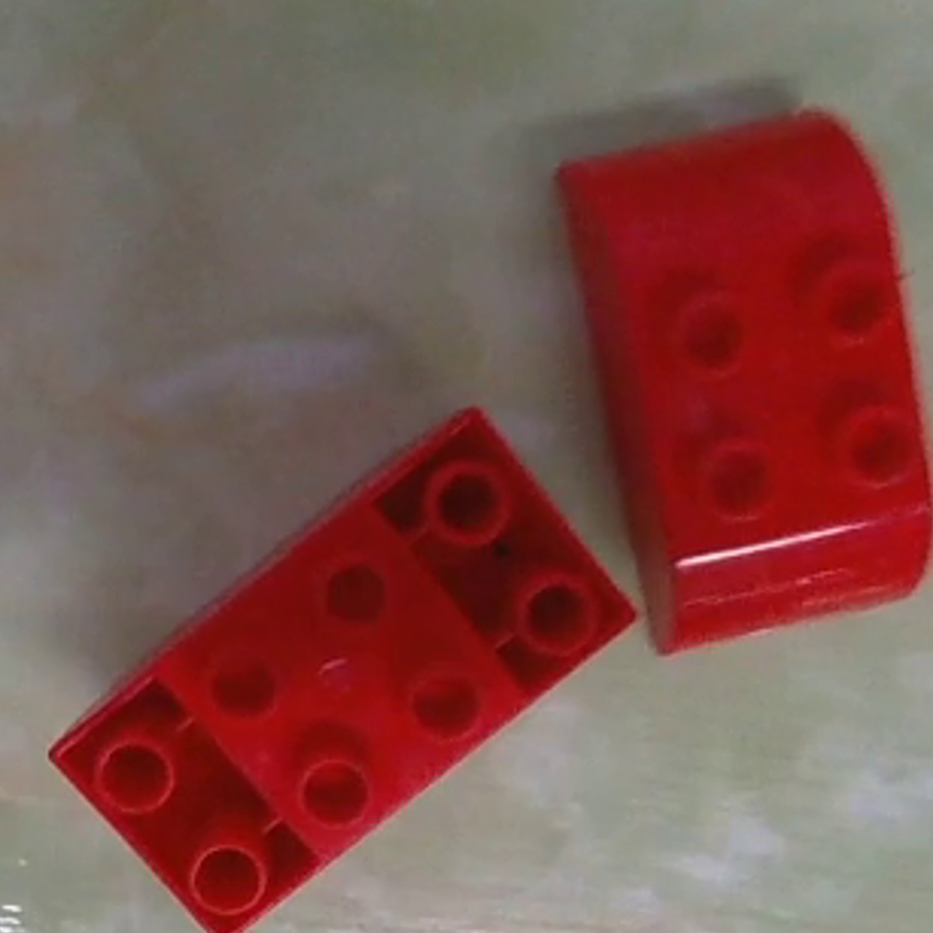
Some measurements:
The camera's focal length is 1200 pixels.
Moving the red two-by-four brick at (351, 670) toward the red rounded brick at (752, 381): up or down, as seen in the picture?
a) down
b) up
b) up
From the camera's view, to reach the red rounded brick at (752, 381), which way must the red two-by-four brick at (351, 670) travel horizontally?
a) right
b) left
a) right
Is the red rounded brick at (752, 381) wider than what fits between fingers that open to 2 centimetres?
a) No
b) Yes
b) Yes
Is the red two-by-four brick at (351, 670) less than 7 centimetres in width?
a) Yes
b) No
a) Yes
